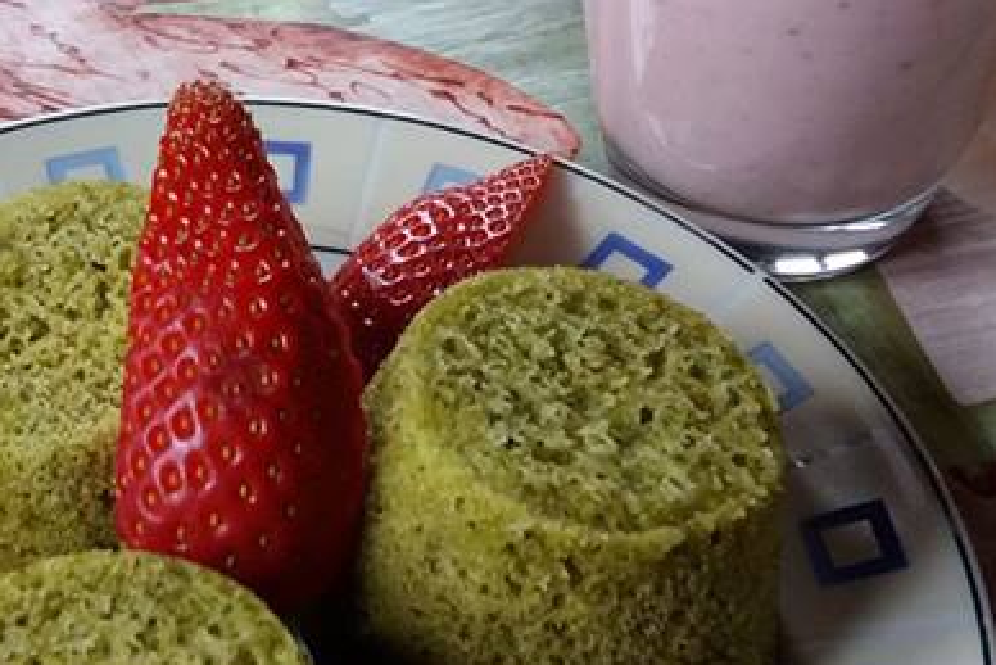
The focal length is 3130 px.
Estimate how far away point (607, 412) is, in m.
0.372
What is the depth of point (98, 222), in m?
0.401
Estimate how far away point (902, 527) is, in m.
0.396
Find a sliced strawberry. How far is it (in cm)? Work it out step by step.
Location: (234, 368)
Opposite edges: (198, 80), (275, 604)
Size in pixels = sqrt((275 - 198)**2 + (604 - 80)**2) = 530 px
Physical size ~ 6.3 cm
Distance = focal length * physical size / size in pixels = 3130 * 6.3 / 530 = 37.2 cm
